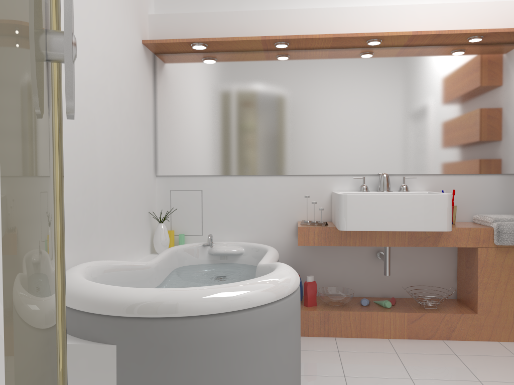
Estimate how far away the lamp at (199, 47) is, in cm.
302.4
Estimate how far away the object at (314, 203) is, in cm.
296.4
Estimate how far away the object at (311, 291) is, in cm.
295.8
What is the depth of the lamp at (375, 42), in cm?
295.3
